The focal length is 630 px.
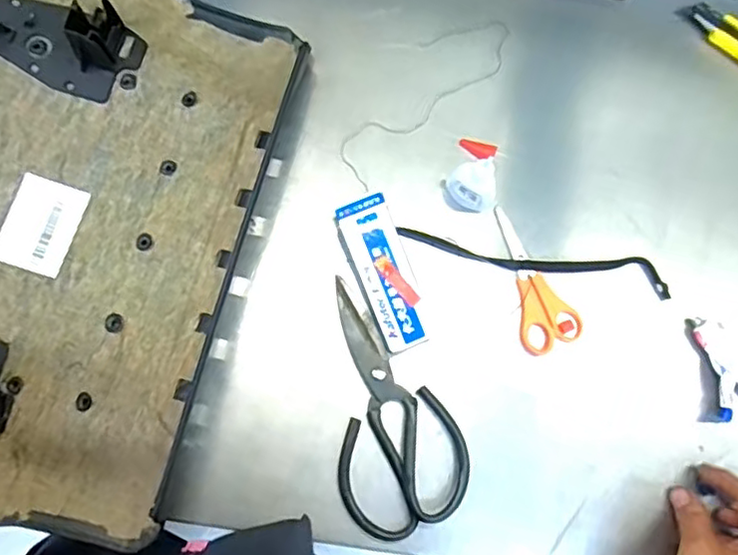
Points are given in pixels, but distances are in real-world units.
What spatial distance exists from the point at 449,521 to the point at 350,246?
22.6 cm

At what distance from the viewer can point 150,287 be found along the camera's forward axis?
0.46 m

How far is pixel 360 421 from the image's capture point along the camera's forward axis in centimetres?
48.7

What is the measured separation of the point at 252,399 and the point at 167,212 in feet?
0.52

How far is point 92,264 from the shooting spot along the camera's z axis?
46.6 centimetres

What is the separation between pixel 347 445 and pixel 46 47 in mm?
380

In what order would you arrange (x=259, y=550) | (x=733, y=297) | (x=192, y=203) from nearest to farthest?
(x=259, y=550), (x=192, y=203), (x=733, y=297)

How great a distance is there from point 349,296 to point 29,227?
24.3cm

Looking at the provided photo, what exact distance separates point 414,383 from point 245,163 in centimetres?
21.4

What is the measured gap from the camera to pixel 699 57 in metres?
0.56

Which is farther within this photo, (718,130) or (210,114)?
(718,130)

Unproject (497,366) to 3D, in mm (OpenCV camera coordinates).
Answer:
(104, 73, 513)

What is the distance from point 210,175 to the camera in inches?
18.75

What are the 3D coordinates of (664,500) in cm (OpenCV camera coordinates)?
(23.3, 17.5, 49.6)

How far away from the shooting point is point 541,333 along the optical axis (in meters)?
0.52

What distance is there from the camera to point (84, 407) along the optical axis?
44.4 cm

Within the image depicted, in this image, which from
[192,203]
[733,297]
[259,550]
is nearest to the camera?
[259,550]

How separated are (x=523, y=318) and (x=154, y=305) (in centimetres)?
28.8

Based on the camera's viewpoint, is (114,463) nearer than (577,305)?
Yes

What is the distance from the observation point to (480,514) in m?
0.49

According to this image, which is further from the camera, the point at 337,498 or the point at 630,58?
the point at 630,58

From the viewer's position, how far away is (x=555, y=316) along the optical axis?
514 mm

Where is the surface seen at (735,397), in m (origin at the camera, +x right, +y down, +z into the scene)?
(0.295, 0.097, 0.508)
